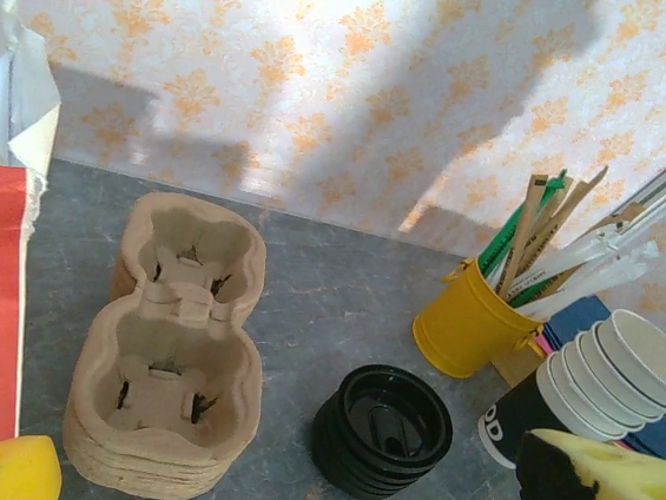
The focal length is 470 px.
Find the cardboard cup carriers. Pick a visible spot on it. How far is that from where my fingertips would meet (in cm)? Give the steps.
Where the fingertips would meet: at (288, 455), depth ~ 9.4 cm
Cardboard cup carriers: at (177, 354), depth ~ 31.1 cm
Ahead = object depth - fingertip depth = 31.1 - 9.4 = 21.7 cm
Right of the fingertips ~ -7.2 cm
Down from the fingertips ~ 1.2 cm
Distance = sqrt(ahead**2 + right**2 + down**2) = sqrt(21.7**2 + (-7.2)**2 + 1.2**2) = 22.9 cm
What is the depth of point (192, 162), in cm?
54.6
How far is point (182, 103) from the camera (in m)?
0.491
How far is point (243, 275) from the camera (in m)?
0.350
